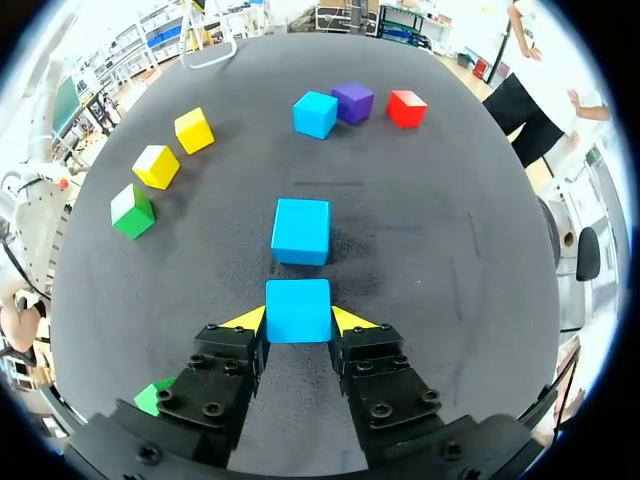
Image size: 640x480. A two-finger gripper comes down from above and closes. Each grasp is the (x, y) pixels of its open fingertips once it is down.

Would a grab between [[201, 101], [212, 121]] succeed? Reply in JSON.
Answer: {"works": false, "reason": "finger_hits_object"}

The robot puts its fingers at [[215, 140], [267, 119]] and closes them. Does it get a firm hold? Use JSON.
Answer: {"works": false, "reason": "misses"}

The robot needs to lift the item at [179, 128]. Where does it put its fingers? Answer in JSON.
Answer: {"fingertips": [[174, 147], [220, 124]]}

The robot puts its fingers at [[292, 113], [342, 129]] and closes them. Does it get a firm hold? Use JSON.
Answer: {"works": true}

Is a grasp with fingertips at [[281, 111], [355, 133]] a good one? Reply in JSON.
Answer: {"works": true}

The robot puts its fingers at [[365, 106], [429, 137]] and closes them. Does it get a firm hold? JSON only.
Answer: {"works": false, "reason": "slips"}

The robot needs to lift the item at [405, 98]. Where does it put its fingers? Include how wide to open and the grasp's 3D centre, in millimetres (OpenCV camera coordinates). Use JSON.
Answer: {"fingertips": [[376, 98], [434, 130]], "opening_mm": 74, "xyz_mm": [108, -130, 186]}

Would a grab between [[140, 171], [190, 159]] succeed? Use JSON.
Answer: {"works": true}

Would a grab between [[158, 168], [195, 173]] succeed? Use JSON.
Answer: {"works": false, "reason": "finger_hits_object"}

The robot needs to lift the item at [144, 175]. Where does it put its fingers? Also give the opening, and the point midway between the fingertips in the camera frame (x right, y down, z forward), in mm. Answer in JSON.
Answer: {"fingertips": [[136, 183], [186, 165]], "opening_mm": 65, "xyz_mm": [-139, -54, 160]}

